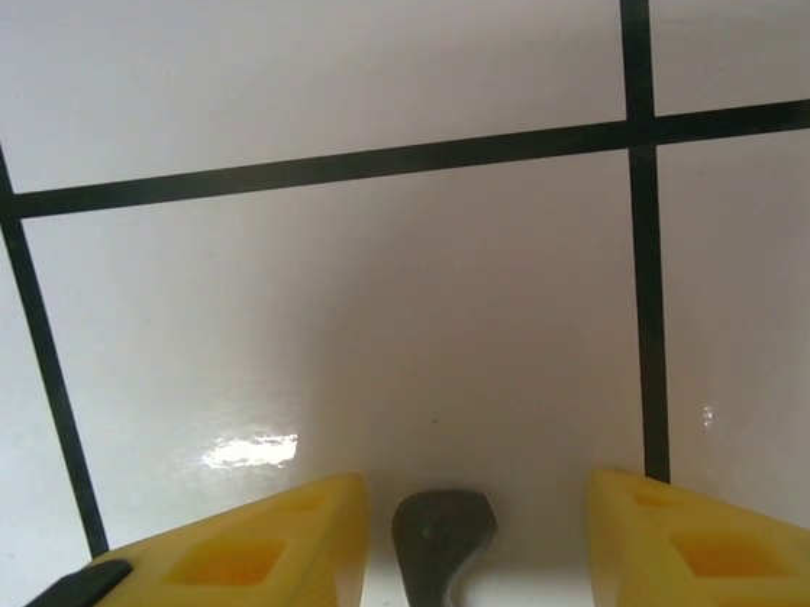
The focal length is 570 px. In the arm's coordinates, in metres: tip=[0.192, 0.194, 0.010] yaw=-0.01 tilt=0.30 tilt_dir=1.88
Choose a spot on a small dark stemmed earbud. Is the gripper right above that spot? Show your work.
Small dark stemmed earbud: at (441, 542)
Where the gripper would land: (475, 501)
Offset right in the picture ≈ -0.005 m
Offset up in the picture ≈ -0.005 m
Picture right, in the arm's axes = (cos(yaw), sin(yaw)) = (cos(-0.01), sin(-0.01)) = (1.000, -0.010)
Picture up, in the arm's axes = (-sin(yaw), cos(yaw)) = (0.010, 1.000)
Move = offset right * picture right + offset up * picture up = -0.005 * (1.000, -0.010) + (-0.005) * (0.010, 1.000) = (-0.005, -0.005) m
Target = tip + move = (0.192, 0.194) + (-0.005, -0.005) = (0.187, 0.189) m
Distance to move = sqrt((-0.005)^2 + (-0.005)^2) = 0.007 m
Lined up (within 0.02 m)? 0.007 < 0.02, so yes
